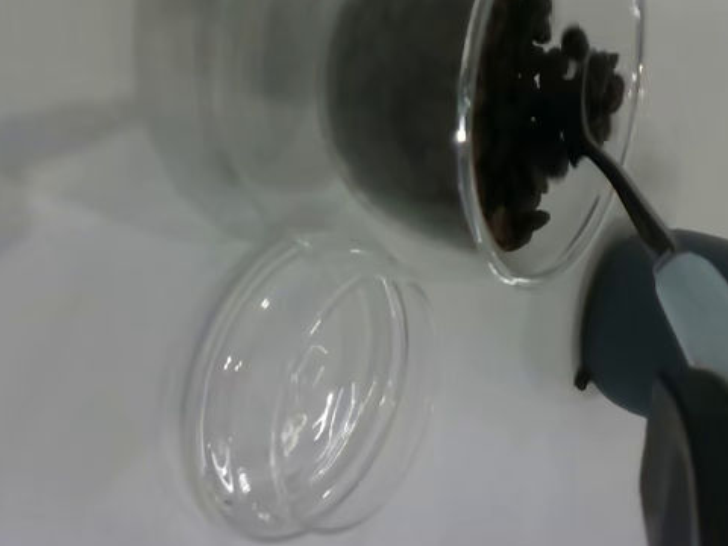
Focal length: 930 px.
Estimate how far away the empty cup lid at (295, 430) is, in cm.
28.0
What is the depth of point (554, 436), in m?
0.45
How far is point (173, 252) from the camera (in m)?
0.23
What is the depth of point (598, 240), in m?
0.45
